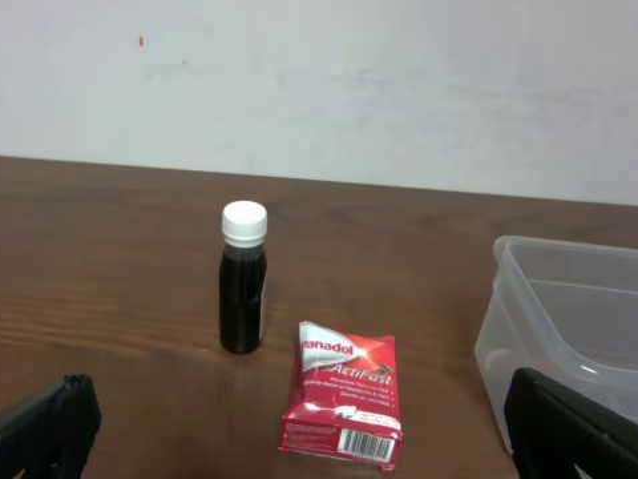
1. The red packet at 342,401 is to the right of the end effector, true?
Yes.
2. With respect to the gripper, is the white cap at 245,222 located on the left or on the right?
The white cap at 245,222 lies to the gripper's left.
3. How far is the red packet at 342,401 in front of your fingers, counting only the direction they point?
Projected onto the approach axis, the distance from the fingertips to the red packet at 342,401 comes to 11.6 cm.
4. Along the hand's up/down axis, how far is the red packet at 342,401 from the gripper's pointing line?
Looking through the wrist camera, the vertical separation between the gripper's forward line and the red packet at 342,401 is 12.4 cm down.
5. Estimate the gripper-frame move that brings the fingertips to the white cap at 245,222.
The fingertips will meet the white cap at 245,222 after a gripper-frame move of 2.9 cm left, 3.9 cm down and 18.2 cm forward.
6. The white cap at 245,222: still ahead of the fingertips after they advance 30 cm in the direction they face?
No.
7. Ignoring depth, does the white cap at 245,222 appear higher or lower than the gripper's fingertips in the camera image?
In the camera image, the white cap at 245,222 appears higher than the gripper's fingertips.
